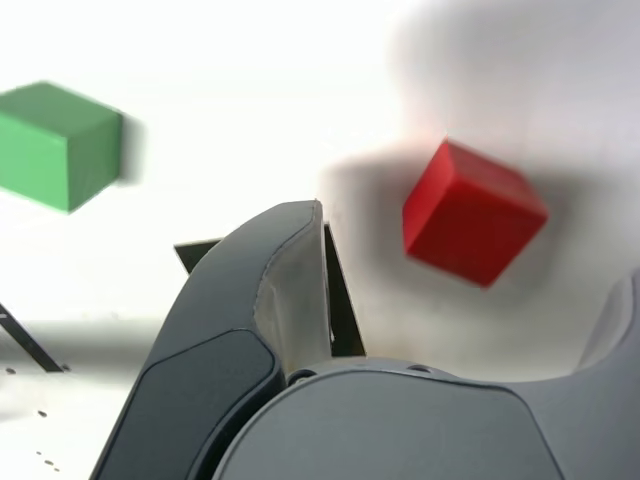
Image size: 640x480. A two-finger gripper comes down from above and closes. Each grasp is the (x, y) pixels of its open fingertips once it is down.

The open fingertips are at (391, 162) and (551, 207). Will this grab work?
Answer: Yes

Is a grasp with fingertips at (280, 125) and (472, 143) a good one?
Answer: No

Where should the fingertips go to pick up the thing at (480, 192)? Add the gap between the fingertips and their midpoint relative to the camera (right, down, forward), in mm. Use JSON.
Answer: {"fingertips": [[373, 183], [552, 218]], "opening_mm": 82, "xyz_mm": [66, -18, 176]}

